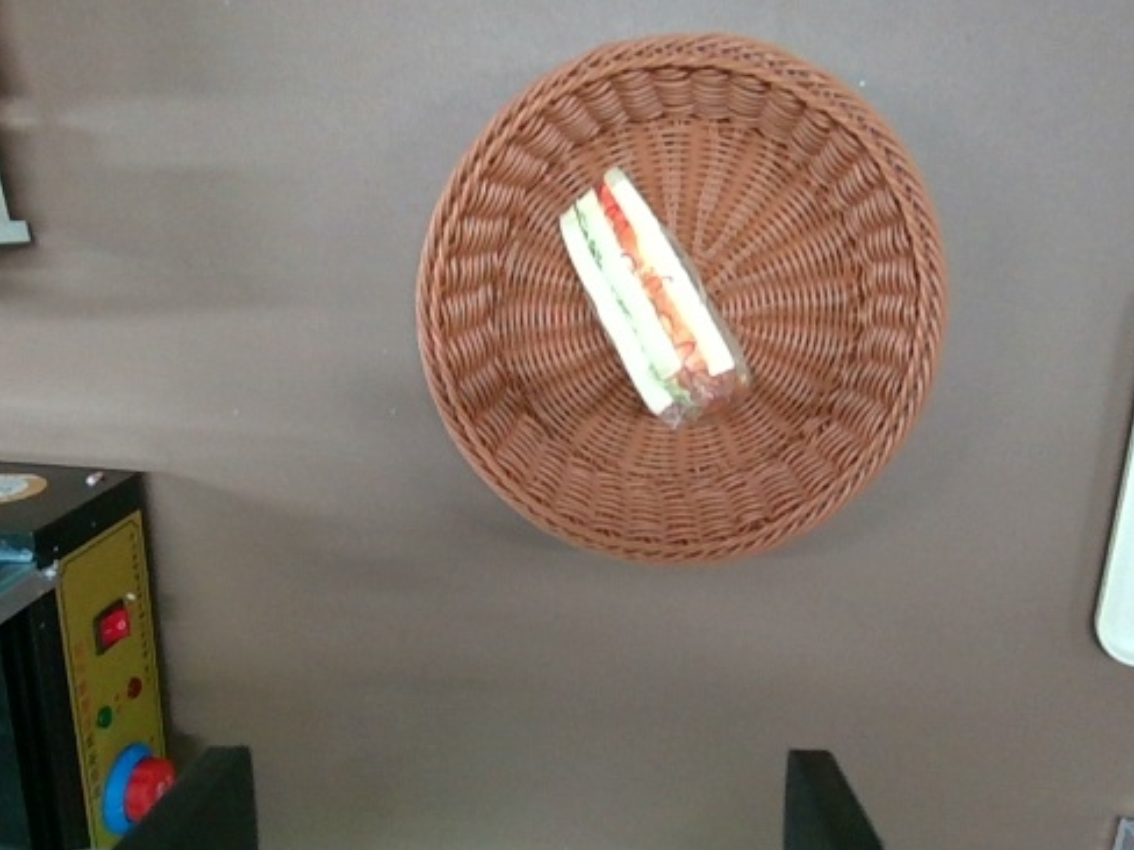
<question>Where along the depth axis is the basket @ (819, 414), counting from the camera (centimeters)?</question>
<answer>Somewhere near 55.2 centimeters.</answer>
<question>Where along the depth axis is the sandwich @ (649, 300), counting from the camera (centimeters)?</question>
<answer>Somewhere near 45.1 centimeters.</answer>
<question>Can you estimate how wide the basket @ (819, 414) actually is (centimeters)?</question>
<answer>Something like 29.0 centimeters.</answer>
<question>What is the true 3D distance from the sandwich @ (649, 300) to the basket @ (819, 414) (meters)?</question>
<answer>I get 0.157 meters.</answer>
